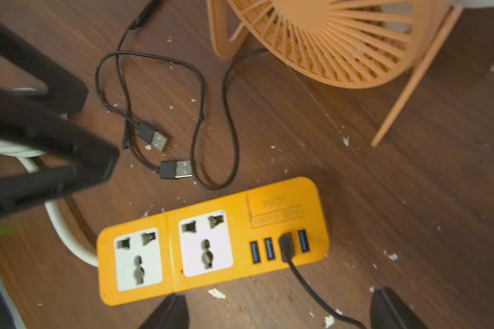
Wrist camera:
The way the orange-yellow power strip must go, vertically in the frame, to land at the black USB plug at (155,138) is up.
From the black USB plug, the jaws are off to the right as seen in the photo.
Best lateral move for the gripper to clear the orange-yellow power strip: right.
